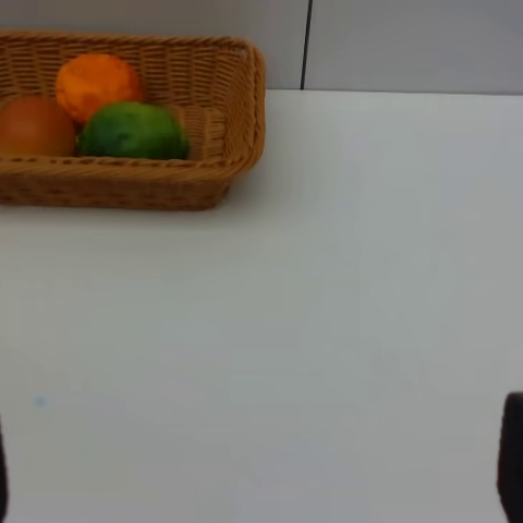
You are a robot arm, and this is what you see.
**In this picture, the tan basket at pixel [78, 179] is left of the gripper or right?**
left

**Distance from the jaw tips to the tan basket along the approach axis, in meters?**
about 0.385 m

